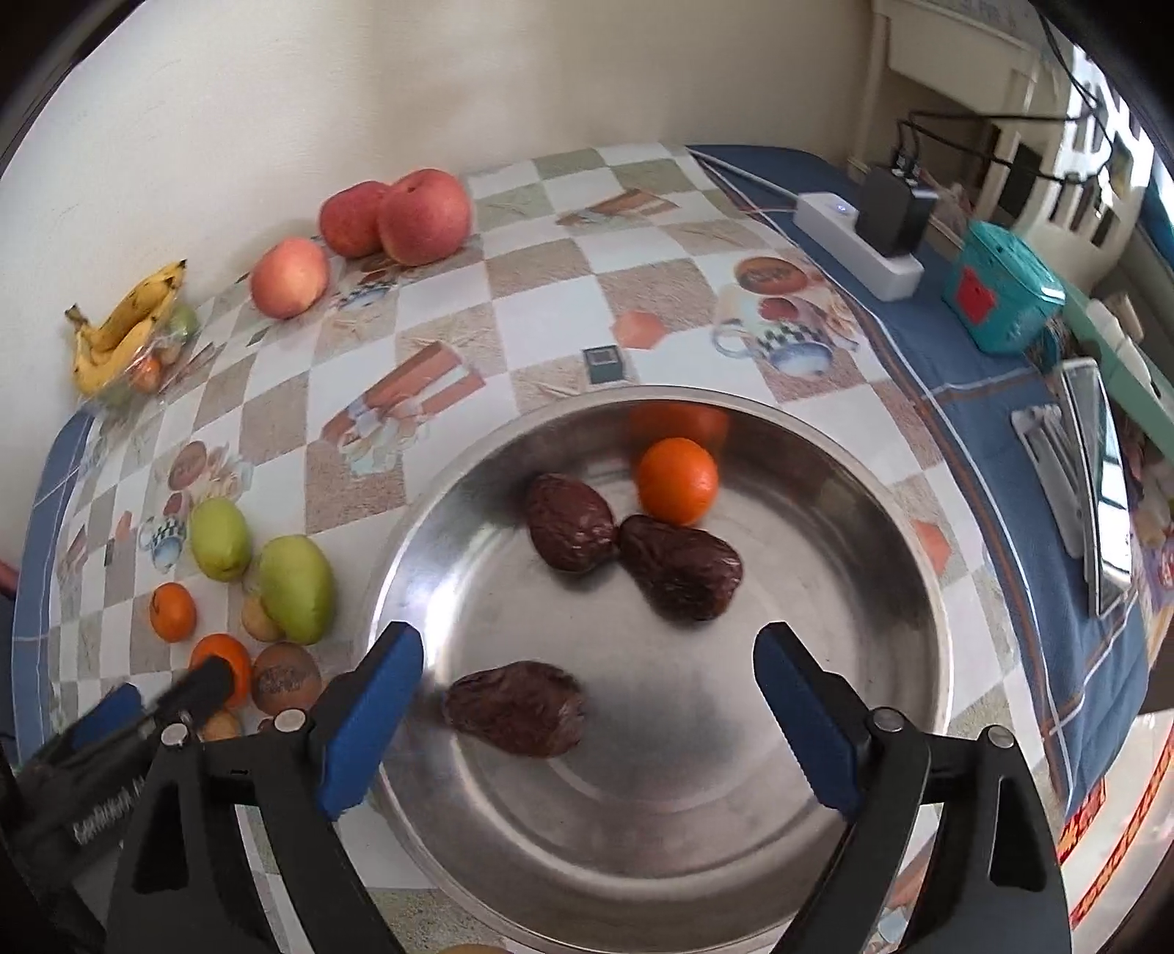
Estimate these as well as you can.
Would cropping away the left half of the photo leave the power strip in it?
=> yes
Pulled directly away from the camera, would the power strip lead the way ahead of the dark date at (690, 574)?
=> yes
Counting pixel rows from the top of the image, which of the dark date or the power strip has the lower row index?
=> the power strip
